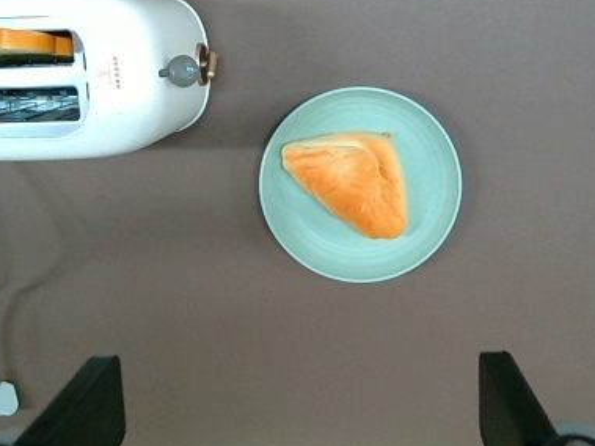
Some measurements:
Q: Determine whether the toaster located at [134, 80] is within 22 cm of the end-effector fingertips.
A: no
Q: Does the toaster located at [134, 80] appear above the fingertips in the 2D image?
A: yes
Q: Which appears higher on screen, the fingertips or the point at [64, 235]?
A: the point at [64, 235]
